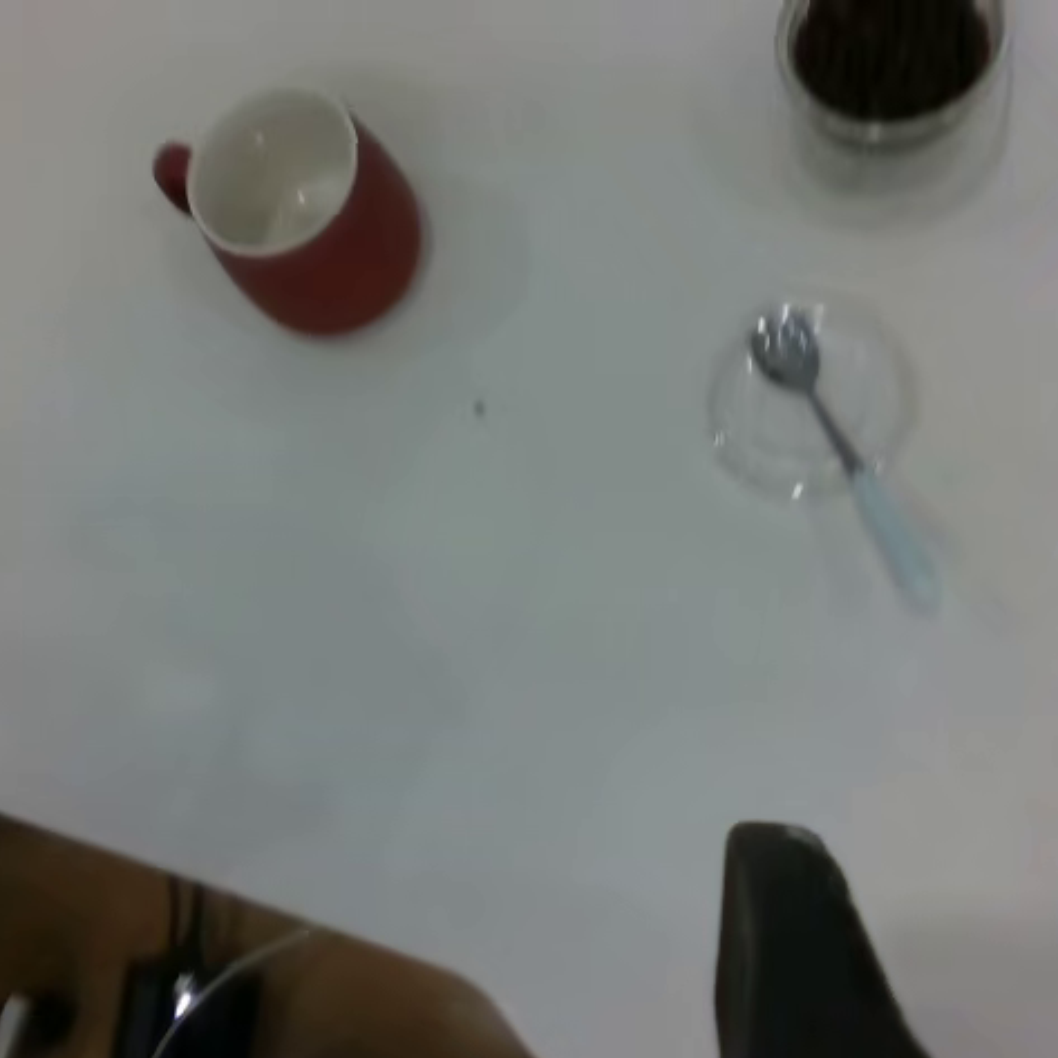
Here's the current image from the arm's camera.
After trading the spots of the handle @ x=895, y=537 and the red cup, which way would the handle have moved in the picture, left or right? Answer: left
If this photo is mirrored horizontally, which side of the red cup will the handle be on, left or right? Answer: left
